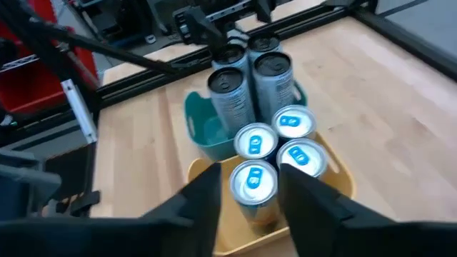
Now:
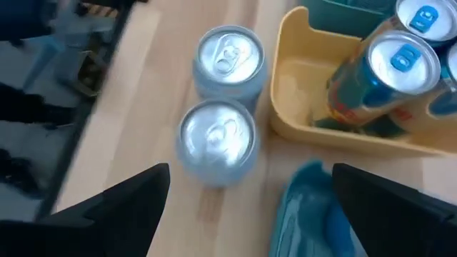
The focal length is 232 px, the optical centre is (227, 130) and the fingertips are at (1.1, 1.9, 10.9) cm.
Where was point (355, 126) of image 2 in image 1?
[267, 223]
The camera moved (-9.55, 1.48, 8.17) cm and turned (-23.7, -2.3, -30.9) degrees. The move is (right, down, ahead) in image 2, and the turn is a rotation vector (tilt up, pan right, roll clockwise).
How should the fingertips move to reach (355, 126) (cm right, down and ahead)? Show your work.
Same point in image 1: (267, 223)
Lens distortion: small
Without the rotation = (267, 223) rotated by (23.7, 2.3, 30.9) degrees = (247, 136)
Disparity in x = 247 − 355 = -108 px
Pixels from centre = 247 − 227 = 20 px
Depth = (focal length × move right − pixels from centre × move ahead) / disparity = (232 × (-9.55) − 20 × 8.17) / (-108) = (-2215.6 − 163.4) / (-108) = -2379 / (-108) = 22.0 cm
Right of the camera = (x − centre x) × depth / focal length = (355 − 227) × 22.0 / 232 = 12.1 cm
Down from the camera = (y − centre y) × depth / focal length = (126 − 130) × 22.0 / 232 = -0.4 cm
Offset = (right, down, depth) − fingertips = (12.1, -0.4, 22.0) − (1.1, 1.9, 10.9) = (11.0, -2.3, 11.1) cm
Is that point where the fingertips would close? no
